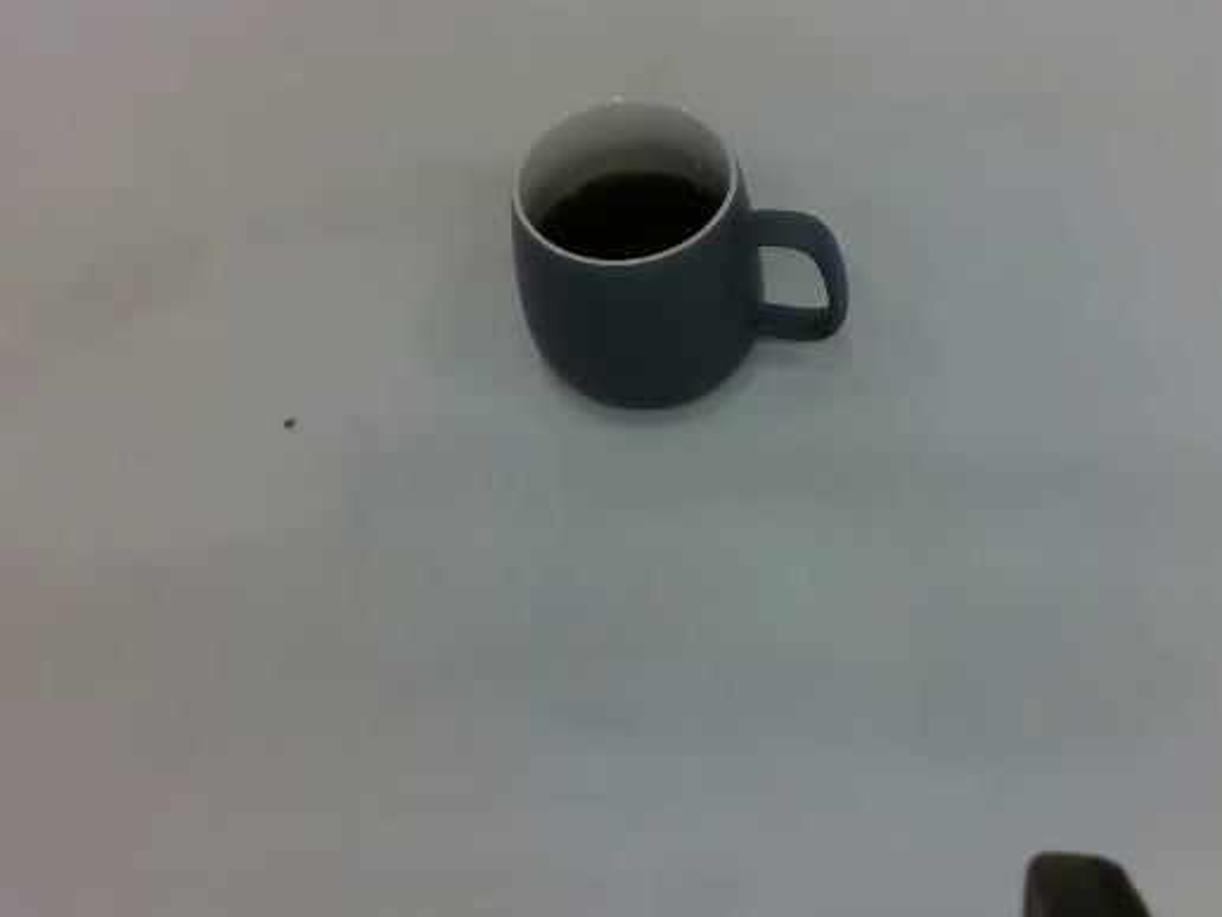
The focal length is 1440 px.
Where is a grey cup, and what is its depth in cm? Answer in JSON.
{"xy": [635, 276], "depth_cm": 45.7}
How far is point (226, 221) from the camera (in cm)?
54.7
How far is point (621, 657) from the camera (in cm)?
46.4
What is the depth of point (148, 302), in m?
0.530
